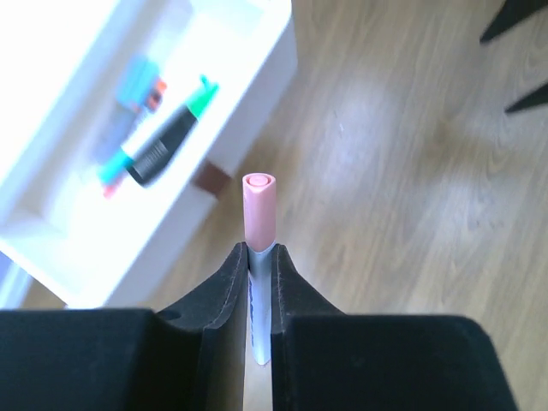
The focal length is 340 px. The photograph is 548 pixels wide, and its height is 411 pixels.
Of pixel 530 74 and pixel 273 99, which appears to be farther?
pixel 530 74

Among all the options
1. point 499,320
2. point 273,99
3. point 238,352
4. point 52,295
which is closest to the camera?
point 238,352

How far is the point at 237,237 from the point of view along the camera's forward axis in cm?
43.8

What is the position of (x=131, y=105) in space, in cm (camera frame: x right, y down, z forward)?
(-12.3, -8.8, 28.2)

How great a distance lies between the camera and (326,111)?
1.439 ft

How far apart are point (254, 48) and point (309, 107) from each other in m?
0.23

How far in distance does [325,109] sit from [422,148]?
0.433 feet

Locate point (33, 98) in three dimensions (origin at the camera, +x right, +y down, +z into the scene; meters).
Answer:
(-0.157, -0.072, 0.215)

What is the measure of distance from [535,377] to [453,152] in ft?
0.89

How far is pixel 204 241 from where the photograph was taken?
0.44 metres

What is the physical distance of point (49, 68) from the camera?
215 mm

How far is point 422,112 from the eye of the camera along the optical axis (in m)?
0.42

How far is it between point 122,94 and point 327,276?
297 mm

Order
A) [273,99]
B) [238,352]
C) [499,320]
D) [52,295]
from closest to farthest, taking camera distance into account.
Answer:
[238,352] < [273,99] < [499,320] < [52,295]

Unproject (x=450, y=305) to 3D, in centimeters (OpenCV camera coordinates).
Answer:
(20.6, 11.3, 39.3)

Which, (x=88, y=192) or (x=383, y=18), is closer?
(x=88, y=192)

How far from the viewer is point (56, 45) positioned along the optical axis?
225mm

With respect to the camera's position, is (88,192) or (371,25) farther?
(371,25)

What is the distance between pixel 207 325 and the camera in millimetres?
66

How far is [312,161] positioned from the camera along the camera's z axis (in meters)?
0.43

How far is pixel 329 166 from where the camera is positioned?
43.1 centimetres

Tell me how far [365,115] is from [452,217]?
16.6 cm

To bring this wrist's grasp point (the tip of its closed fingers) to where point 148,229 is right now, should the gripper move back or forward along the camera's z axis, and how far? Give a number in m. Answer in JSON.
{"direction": "forward", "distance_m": 0.068}

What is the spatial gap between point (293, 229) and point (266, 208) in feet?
0.99

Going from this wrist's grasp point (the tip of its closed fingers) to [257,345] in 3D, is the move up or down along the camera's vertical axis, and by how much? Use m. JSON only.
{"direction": "down", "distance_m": 0.051}

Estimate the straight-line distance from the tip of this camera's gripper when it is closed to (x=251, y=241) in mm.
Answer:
15

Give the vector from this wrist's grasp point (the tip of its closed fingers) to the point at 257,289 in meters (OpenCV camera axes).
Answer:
(-0.002, 0.017, -0.001)
